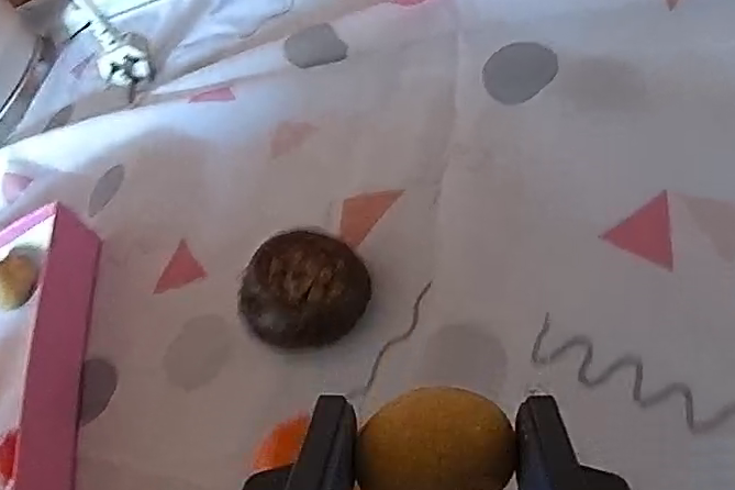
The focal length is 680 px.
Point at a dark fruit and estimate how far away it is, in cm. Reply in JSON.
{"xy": [307, 288], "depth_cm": 21.4}
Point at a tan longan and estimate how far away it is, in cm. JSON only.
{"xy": [438, 455], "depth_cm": 10.9}
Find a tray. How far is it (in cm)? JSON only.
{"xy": [59, 403], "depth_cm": 23.3}
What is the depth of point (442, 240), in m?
0.233
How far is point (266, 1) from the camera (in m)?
0.364
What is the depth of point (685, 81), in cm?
22.9
